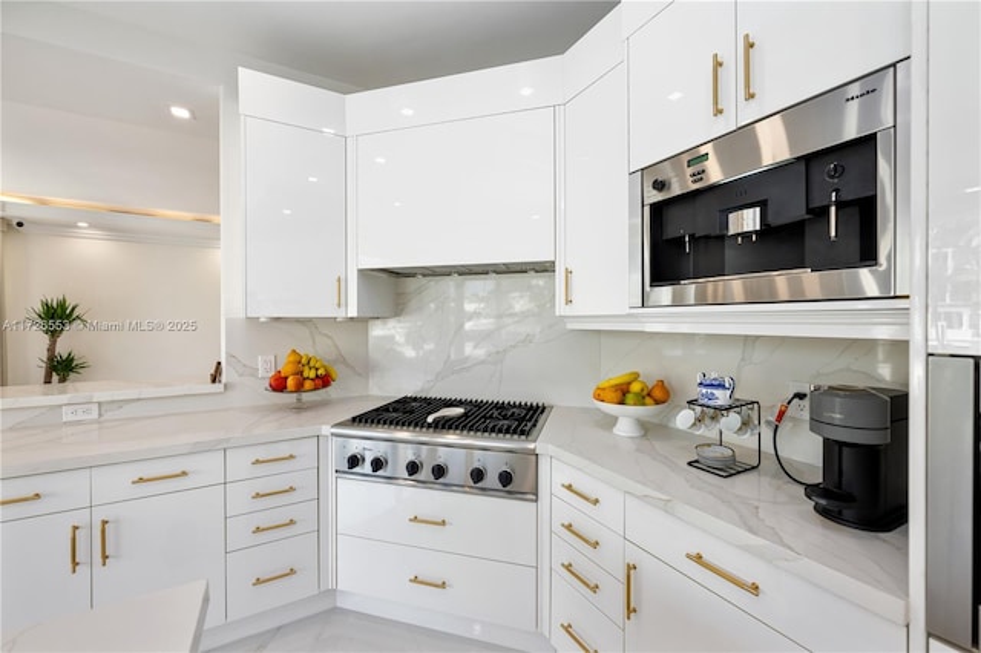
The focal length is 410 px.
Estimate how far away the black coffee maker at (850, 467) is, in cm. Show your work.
Opposite edges: (856, 387), (856, 528)
Physical size: about 30.0 cm
Size in the image = 528 - 387 = 141 px
Distance from the camera = focal length * physical size / size in the image = 410 * 30.0 / 141 = 87.2 cm
